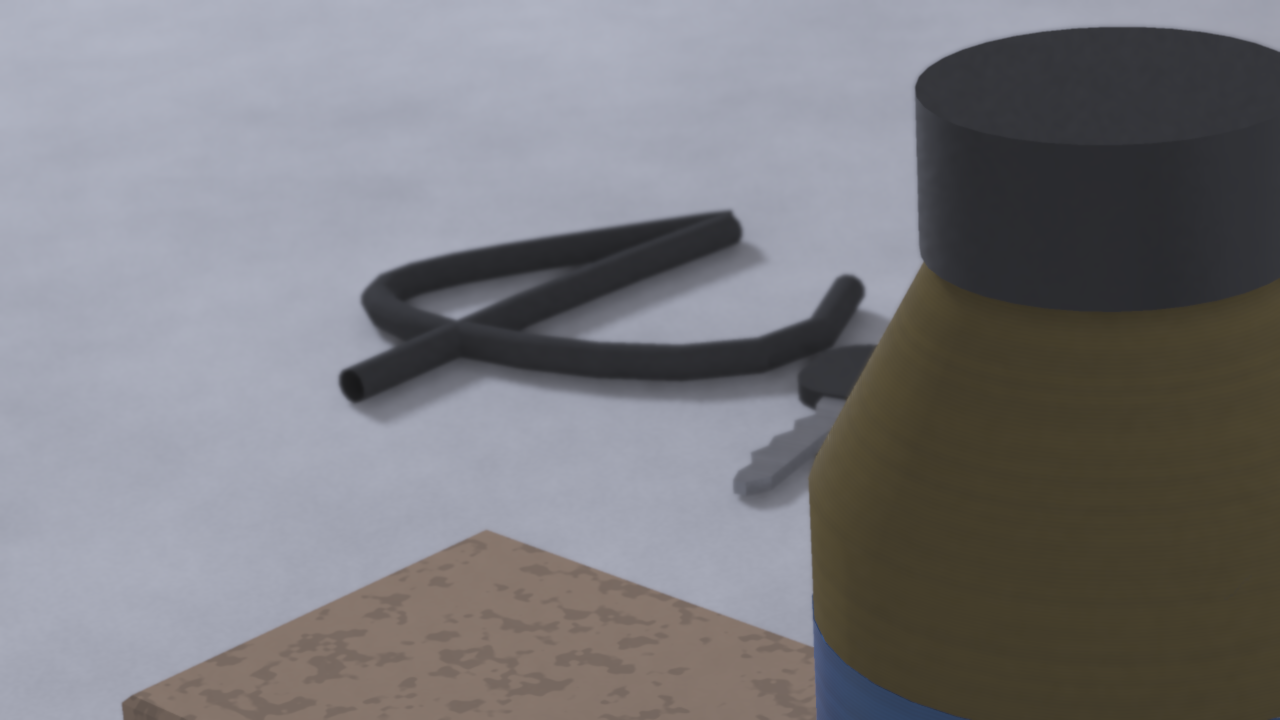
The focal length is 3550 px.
Please verify whether the lens is less than 80 cm from the spot at (821, 414). Answer yes or no.

Yes

Please report the distance between the lens and the spot at (847, 370). (in centimeters) Digits only.

49.7

The spot at (264, 104) or the spot at (988, 395): which one is farther away from the camera?

spot at (264, 104)

Which is the more distant of the spot at (722, 116) and the spot at (281, 616)?

spot at (722, 116)

